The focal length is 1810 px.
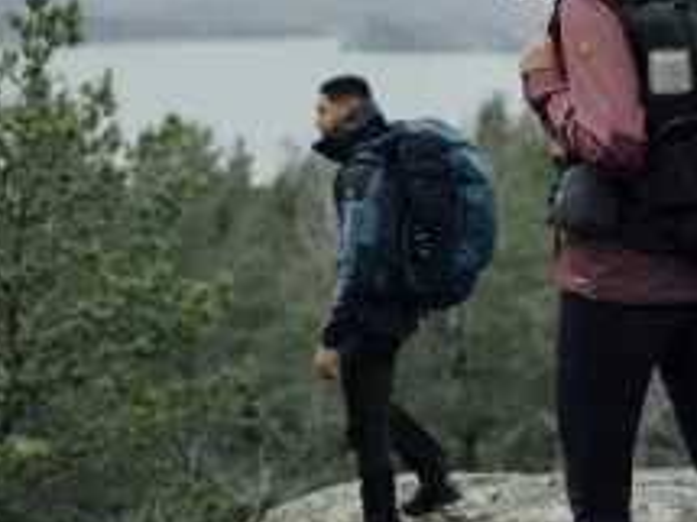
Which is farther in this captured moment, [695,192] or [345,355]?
[345,355]

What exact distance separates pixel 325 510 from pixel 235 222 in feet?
107

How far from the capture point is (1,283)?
13.9m

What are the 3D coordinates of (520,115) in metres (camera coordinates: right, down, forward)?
(5.35, -4.56, 56.48)

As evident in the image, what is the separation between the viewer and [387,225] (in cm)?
757

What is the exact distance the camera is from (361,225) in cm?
749

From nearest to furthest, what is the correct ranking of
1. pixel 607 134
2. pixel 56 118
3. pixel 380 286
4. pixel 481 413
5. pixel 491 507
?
pixel 607 134, pixel 380 286, pixel 491 507, pixel 56 118, pixel 481 413

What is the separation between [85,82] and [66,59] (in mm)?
304

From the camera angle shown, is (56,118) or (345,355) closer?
(345,355)

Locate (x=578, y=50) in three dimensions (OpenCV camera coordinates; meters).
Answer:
(0.48, -0.44, 3.79)

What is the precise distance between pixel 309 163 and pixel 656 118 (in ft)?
147

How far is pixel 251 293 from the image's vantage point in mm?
34675

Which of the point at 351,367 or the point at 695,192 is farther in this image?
the point at 351,367

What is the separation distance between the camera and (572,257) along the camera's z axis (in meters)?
3.95

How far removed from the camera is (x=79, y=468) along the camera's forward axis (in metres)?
14.1

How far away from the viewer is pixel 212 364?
112 feet

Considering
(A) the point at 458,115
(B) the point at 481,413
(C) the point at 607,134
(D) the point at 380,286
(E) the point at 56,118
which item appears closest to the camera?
(C) the point at 607,134

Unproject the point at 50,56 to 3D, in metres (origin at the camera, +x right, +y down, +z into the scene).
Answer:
(-2.19, -1.51, 13.85)

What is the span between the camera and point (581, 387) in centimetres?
399

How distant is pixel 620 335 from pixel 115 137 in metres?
10.3

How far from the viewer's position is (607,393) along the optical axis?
3973mm

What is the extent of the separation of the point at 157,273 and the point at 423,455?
595cm

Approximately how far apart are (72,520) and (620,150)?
11.2 meters
